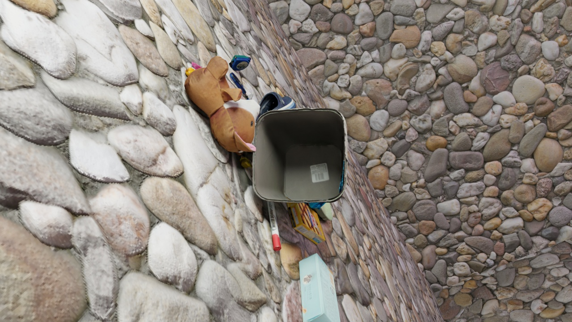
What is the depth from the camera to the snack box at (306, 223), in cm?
108.6
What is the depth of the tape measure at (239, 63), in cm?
122.0
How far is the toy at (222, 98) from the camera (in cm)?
84.1
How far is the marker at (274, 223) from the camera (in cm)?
89.2
